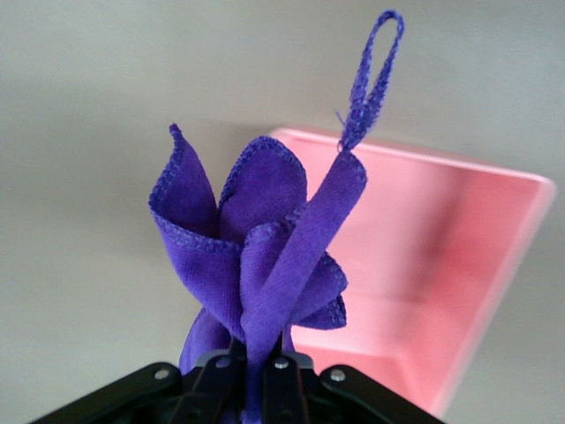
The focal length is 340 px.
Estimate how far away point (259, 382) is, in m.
0.13
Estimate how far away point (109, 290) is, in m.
0.46
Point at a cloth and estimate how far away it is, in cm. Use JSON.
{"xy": [250, 255], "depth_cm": 14.5}
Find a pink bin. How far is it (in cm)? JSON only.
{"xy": [430, 245], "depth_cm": 42.5}
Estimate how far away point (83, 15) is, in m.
0.33
